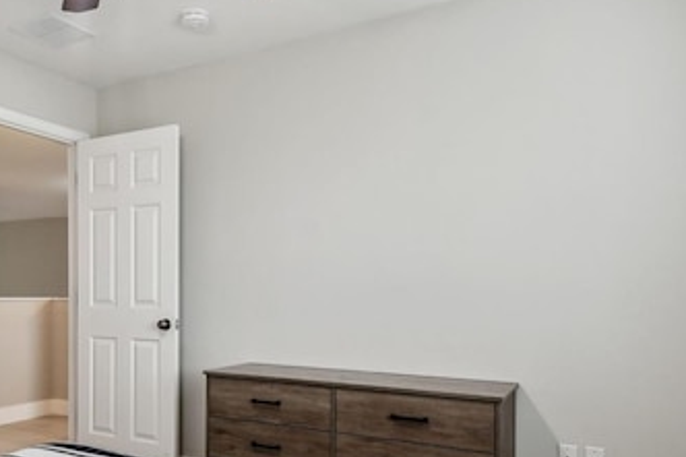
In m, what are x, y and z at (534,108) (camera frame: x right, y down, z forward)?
(0.83, -0.52, 3.09)

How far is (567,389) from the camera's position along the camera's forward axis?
2902mm

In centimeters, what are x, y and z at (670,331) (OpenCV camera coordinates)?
(130, 44, 279)

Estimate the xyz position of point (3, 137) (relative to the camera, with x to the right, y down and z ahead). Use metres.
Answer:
(-2.82, -0.76, 4.96)

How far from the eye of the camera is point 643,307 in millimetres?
2831

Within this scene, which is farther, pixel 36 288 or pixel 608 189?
pixel 36 288

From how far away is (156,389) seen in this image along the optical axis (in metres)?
3.56

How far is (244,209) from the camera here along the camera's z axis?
12.1 feet

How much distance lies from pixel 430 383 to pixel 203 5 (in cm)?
209

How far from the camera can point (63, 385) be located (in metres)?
5.79

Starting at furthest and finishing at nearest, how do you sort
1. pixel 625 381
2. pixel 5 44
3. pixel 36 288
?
pixel 36 288, pixel 5 44, pixel 625 381

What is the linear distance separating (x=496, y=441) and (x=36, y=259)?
8.67 meters

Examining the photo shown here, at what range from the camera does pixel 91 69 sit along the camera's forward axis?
3.83m

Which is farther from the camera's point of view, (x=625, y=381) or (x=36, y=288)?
(x=36, y=288)

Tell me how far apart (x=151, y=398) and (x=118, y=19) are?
210 cm

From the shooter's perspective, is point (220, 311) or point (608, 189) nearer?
point (608, 189)

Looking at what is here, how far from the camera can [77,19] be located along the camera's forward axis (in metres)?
3.17

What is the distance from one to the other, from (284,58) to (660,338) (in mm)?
2308

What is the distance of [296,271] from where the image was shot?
139 inches

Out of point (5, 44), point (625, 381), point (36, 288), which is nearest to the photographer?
point (625, 381)

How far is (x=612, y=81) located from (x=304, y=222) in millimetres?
1557

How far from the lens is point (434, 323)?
10.4ft

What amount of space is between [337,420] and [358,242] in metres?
0.97
